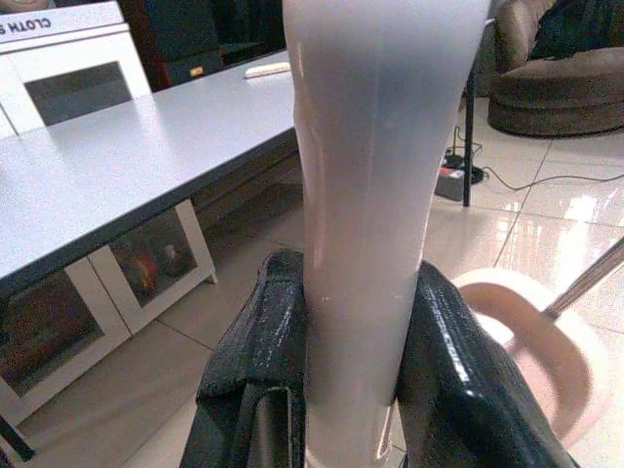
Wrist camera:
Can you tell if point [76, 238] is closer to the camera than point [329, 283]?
No.

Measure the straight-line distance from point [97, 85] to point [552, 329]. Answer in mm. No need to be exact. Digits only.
1117

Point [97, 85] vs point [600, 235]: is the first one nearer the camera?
Yes.

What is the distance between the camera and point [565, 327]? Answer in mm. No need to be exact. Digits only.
469

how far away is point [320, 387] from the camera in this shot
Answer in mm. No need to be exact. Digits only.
78

